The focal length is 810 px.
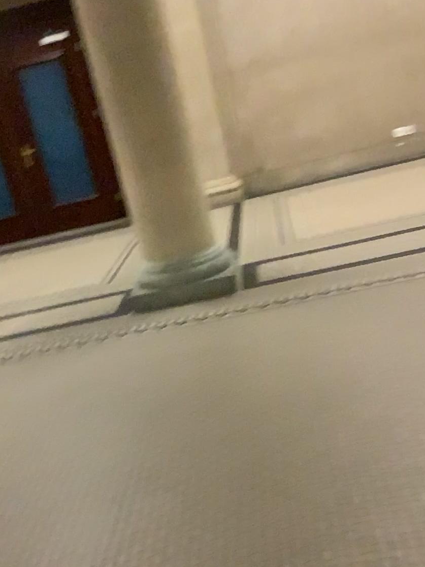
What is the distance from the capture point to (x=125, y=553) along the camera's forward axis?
8.40ft

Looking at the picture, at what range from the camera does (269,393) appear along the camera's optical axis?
358 cm

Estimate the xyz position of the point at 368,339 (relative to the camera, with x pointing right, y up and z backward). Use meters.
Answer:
(0.74, -0.27, -3.90)

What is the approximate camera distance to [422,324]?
12.8 ft

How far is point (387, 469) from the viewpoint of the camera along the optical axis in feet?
8.81

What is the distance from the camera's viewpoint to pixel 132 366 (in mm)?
4388

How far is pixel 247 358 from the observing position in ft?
13.4

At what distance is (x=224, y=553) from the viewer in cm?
243

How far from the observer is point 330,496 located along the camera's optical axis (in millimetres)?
2610

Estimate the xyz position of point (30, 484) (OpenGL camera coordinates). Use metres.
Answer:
(-0.74, -0.81, -3.23)

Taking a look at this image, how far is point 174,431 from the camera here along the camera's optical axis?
11.2 ft
